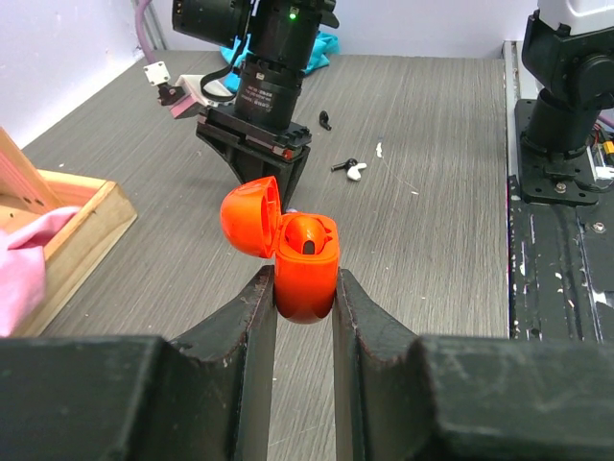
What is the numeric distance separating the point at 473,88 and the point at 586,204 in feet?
0.872

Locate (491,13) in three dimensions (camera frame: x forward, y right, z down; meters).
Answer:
(0.624, 0.309, -0.366)

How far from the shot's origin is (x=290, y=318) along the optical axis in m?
0.124

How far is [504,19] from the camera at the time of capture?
0.624m

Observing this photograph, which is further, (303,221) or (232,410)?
(303,221)

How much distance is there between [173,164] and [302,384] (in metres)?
0.354

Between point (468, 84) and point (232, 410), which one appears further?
point (468, 84)

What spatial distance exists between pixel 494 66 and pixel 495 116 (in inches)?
6.00

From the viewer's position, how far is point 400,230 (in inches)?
15.30

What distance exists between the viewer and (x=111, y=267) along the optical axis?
397mm

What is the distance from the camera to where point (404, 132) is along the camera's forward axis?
50.5 cm

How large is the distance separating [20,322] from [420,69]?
629mm

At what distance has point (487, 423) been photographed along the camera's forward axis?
3.0 centimetres

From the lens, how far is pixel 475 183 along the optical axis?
1.384 feet

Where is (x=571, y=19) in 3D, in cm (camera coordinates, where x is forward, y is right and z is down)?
(32.0, 22.7, -18.2)

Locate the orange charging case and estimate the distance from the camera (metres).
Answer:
(307, 274), 0.112 metres

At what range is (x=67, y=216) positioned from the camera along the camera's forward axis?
38.9cm
